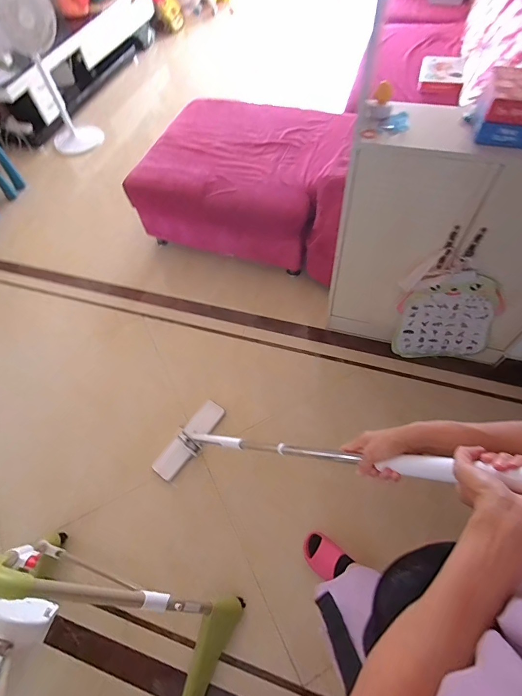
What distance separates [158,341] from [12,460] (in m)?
0.83

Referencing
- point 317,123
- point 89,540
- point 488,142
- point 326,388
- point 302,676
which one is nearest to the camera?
point 488,142

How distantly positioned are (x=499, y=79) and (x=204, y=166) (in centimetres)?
116.6

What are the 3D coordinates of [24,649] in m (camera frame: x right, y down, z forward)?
(-0.795, 1.015, 1.206)

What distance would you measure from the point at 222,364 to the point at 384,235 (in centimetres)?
84.4

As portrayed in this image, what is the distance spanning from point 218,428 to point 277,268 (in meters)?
0.86

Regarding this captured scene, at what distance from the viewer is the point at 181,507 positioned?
4.379 feet

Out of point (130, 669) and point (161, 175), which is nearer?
point (130, 669)

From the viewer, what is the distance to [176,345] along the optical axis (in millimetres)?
1643

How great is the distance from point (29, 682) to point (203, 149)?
2.16m

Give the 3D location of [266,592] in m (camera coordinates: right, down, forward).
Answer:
(0.018, 0.795, 1.168)

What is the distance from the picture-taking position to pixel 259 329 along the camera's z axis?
167.3 centimetres

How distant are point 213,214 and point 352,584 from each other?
1560 millimetres

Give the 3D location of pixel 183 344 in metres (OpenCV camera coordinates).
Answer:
(-0.353, -0.016, 1.635)

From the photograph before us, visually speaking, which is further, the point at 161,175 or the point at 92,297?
the point at 92,297

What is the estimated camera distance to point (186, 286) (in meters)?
2.02

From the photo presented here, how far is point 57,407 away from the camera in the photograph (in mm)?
1725

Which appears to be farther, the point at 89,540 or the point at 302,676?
the point at 89,540

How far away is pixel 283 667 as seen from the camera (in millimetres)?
1076

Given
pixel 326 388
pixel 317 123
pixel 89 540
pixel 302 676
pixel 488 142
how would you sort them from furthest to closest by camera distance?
pixel 317 123, pixel 326 388, pixel 89 540, pixel 302 676, pixel 488 142

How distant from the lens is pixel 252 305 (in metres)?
1.94

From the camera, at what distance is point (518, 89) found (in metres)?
0.84

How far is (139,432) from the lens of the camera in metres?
1.43
